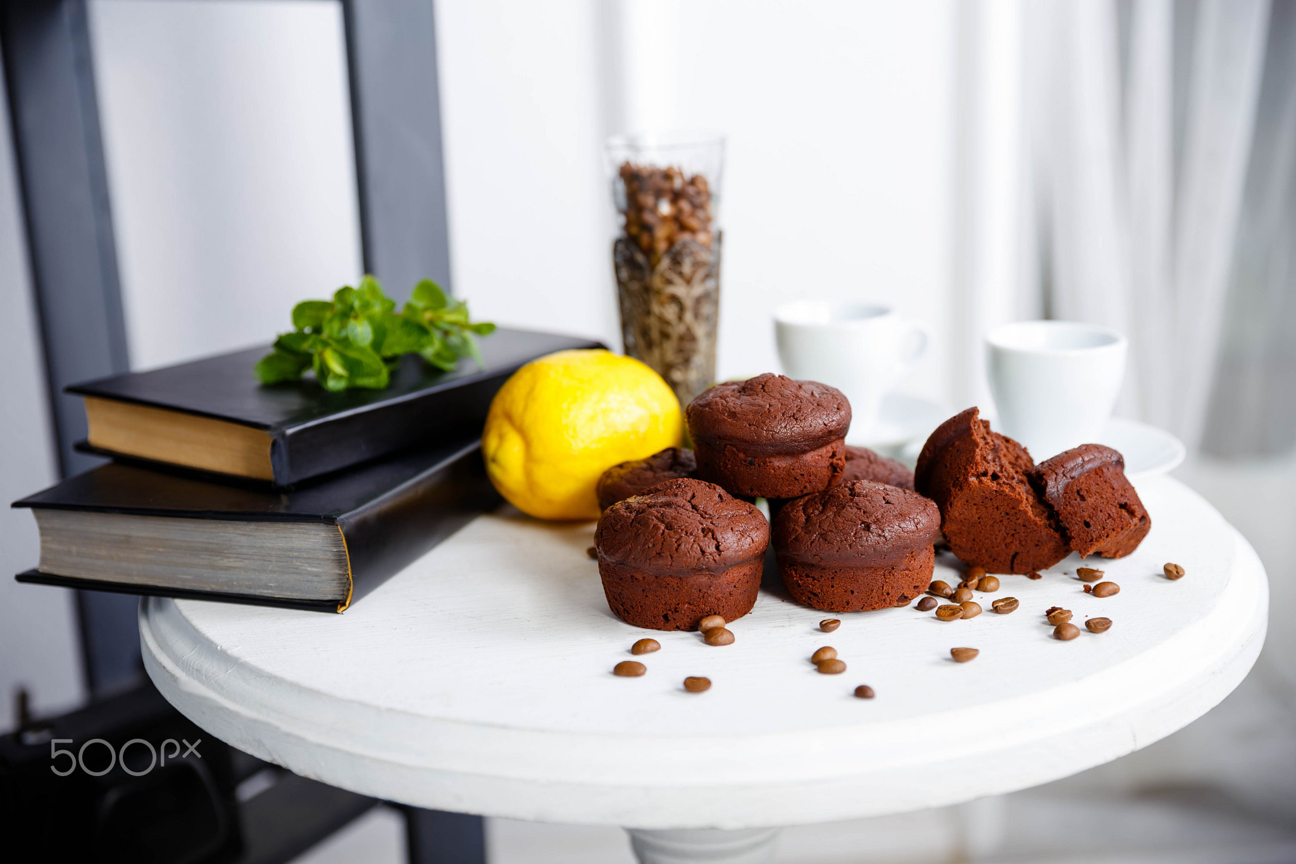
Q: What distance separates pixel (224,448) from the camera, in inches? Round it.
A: The camera is 23 inches from pixel (224,448).
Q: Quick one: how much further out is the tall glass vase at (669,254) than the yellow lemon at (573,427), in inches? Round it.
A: About 4 inches further away.
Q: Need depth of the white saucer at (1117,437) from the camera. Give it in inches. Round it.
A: 26 inches, roughly.
